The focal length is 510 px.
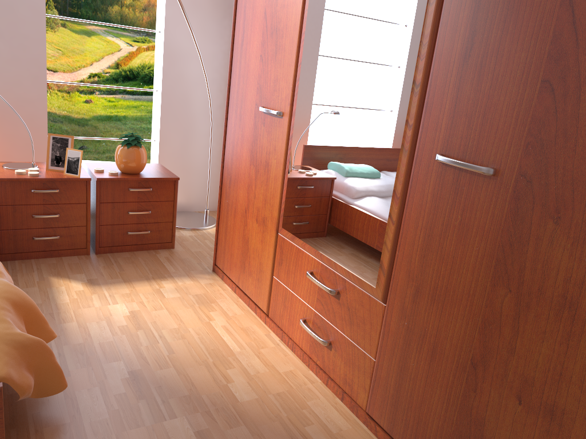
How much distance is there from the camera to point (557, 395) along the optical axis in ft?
3.55

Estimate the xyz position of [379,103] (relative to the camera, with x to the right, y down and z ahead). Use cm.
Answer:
(26, -35, 151)

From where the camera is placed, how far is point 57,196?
8.38 feet

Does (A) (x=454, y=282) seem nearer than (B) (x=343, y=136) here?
Yes

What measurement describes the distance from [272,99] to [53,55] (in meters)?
3.55

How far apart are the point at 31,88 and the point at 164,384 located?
6.92 ft

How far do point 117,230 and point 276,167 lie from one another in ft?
3.78

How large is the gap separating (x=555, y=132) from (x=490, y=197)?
0.69 ft

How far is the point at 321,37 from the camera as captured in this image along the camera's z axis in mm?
1753

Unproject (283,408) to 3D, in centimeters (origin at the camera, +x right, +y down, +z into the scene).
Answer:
(-3, 63, 168)

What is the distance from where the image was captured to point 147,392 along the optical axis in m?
1.68

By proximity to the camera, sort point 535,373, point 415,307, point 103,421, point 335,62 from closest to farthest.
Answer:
point 535,373, point 415,307, point 103,421, point 335,62

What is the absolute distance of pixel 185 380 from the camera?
69.7 inches

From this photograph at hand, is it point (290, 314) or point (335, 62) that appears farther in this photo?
point (290, 314)

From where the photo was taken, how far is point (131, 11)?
15.8ft

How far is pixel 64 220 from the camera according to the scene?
261cm

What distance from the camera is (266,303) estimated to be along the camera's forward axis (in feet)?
7.23

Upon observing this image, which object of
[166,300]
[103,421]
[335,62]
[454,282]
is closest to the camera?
[454,282]

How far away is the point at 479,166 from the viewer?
1.20 m

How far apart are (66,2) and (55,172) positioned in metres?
2.79

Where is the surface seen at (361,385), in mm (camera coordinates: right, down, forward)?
(225, 547, 1671)

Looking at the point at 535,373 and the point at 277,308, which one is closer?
the point at 535,373

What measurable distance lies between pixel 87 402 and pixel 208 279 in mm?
1057
